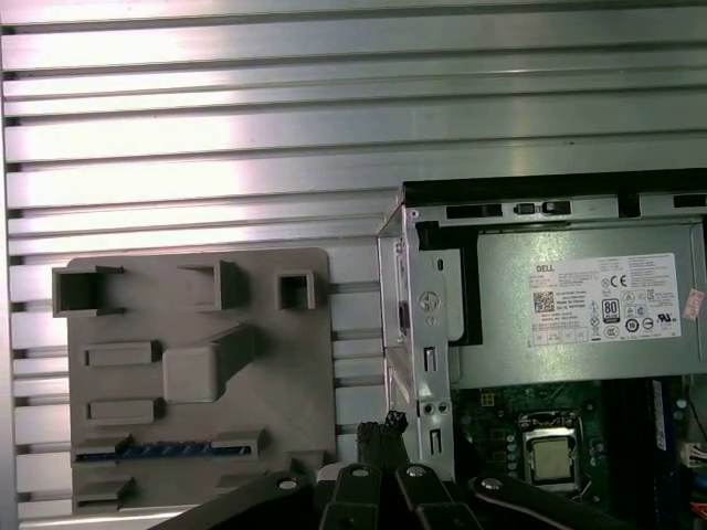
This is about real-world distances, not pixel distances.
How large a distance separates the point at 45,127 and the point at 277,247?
0.226m

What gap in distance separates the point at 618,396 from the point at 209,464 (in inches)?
13.41

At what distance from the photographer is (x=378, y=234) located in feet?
1.154

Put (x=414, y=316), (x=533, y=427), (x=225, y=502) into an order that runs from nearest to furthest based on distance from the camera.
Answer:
1. (x=225, y=502)
2. (x=414, y=316)
3. (x=533, y=427)

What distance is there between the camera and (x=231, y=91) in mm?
376

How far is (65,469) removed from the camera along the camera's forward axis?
0.363 m

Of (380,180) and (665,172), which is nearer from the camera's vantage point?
(665,172)

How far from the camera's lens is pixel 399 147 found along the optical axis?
1.238 feet

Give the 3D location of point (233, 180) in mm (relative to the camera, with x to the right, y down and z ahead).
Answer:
(-103, -76, 373)

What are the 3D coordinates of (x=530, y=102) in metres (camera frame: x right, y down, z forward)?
(0.156, -0.148, 0.382)

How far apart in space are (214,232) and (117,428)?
0.593ft

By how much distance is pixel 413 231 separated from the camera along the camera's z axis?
0.206 meters

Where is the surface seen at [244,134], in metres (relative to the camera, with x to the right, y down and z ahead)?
(-0.094, -0.117, 0.375)

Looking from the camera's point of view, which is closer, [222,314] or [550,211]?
[550,211]

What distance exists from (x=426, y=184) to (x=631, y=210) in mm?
101

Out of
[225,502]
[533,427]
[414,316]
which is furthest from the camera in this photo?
[533,427]

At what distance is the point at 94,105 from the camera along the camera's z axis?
373 mm

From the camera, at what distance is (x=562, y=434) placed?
0.351 m

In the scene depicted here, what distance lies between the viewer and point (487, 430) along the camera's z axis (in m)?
0.352

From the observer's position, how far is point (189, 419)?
1.180 feet

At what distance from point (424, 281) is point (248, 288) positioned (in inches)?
8.00

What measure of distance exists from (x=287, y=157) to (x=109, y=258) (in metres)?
0.173
